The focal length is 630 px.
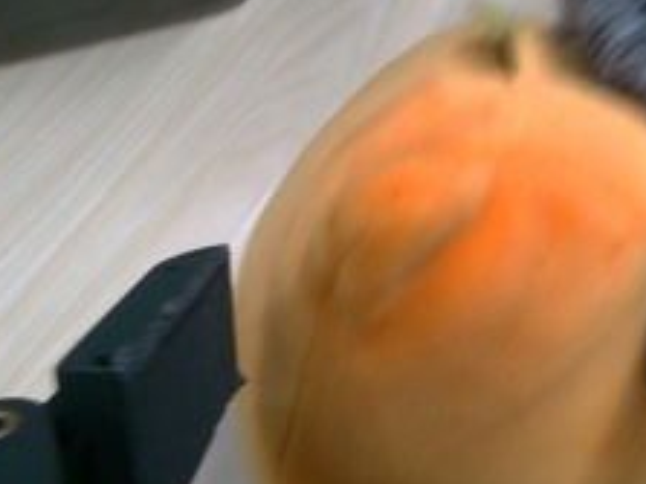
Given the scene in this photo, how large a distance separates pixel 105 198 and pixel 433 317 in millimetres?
189

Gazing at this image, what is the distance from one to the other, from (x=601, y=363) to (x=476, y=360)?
0.070ft

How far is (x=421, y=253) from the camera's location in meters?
0.102

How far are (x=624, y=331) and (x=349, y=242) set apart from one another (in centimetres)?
4.5

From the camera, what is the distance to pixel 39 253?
246 millimetres

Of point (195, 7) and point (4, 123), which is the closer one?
point (4, 123)

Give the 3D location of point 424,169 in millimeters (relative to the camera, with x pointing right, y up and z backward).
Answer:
(17, 12, -106)

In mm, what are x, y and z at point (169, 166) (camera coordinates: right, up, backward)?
(-62, 31, -268)

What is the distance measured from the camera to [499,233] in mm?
91

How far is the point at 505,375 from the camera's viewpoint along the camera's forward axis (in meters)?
0.102

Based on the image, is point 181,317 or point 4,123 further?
point 4,123

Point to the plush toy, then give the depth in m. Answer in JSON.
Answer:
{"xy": [456, 230], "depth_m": 0.102}

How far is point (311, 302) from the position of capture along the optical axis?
10.3cm

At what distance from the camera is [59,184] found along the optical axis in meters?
0.267

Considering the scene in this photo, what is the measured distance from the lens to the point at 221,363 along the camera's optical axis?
0.096m

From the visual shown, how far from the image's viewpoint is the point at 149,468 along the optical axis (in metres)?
0.071

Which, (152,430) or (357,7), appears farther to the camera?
(357,7)

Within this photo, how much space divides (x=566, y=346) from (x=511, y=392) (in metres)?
0.019
